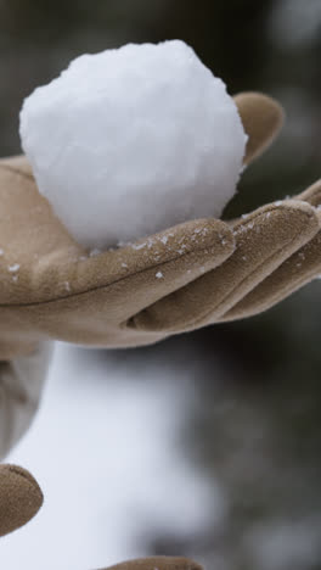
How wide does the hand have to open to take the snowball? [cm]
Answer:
7.8
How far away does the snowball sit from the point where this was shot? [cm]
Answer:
40.3
